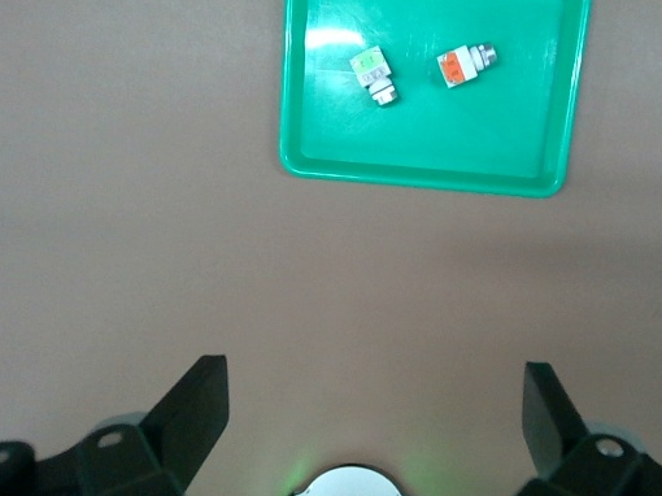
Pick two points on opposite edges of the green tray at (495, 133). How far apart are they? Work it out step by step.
Physical size ≈ 33.4 cm
Opposite edges: (285, 60), (577, 87)
Apparent size = √((577 − 285)² + (87 − 60)²) = 293 px
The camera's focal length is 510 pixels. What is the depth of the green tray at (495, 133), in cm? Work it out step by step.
Depth = focal length × physical size / apparent size = 510 × 33.4 / 293 = 58.1 cm
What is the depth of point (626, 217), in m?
0.626
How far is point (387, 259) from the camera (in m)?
0.637
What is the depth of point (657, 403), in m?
0.679
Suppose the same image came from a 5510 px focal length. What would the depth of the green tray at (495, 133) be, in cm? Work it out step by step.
Depth = focal length × physical size / apparent size = 5510 × 33.4 / 293 = 628.1 cm
